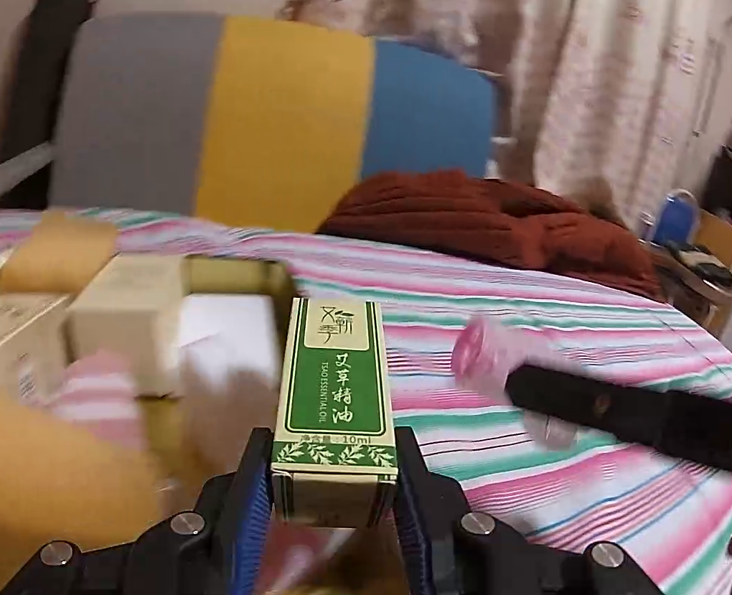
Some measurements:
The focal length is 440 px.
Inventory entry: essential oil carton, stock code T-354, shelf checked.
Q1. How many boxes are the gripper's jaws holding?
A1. The jaws are holding one box.

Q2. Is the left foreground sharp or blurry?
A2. Blurry

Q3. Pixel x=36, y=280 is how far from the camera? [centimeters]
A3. 19.4 cm

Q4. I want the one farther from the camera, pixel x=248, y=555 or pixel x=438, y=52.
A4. pixel x=438, y=52

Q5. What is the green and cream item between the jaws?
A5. A small essential oil box

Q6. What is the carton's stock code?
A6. The carton's stock code is T-354.

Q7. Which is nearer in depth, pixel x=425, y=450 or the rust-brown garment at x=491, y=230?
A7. pixel x=425, y=450

